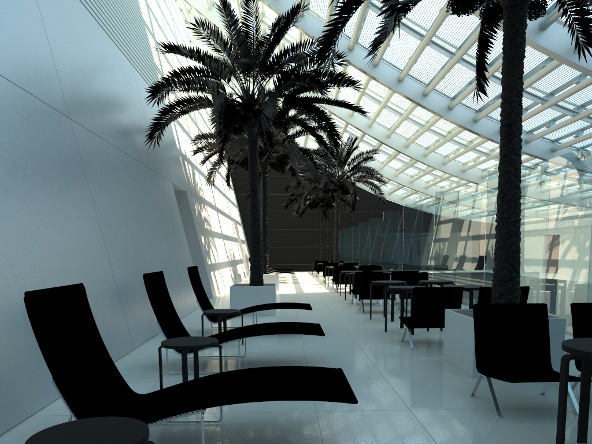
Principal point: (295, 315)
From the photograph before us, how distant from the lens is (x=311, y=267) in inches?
1423

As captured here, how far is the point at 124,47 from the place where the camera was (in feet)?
36.6

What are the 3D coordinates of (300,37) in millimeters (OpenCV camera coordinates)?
(155, -9936, 18019)

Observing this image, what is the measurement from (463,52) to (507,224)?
9617 mm

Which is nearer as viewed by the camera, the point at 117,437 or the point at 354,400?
the point at 117,437

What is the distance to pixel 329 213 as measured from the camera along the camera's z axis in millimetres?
35660

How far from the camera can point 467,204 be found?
1031 cm

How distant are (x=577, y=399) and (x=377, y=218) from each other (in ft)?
50.1

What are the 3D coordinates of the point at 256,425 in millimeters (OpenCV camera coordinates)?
(-313, 881, 4038)

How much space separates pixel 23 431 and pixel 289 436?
6.85 feet

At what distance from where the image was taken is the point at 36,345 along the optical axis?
4666 millimetres

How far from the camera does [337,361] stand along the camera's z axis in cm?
637

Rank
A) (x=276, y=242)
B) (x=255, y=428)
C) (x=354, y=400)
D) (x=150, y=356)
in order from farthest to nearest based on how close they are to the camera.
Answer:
(x=276, y=242)
(x=150, y=356)
(x=255, y=428)
(x=354, y=400)

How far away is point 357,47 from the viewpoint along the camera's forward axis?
16.5 metres

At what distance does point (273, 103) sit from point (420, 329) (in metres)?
5.09

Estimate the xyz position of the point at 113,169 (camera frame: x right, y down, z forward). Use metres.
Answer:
(-3.01, -2.42, 8.30)

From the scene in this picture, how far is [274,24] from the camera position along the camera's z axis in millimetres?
9464

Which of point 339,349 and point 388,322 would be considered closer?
point 339,349

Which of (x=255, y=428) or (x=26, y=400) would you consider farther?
(x=26, y=400)

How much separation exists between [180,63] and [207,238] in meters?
8.84

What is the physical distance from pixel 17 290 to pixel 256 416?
2.46m

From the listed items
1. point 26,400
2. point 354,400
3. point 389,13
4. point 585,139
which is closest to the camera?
point 354,400

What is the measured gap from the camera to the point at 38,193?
17.8 feet
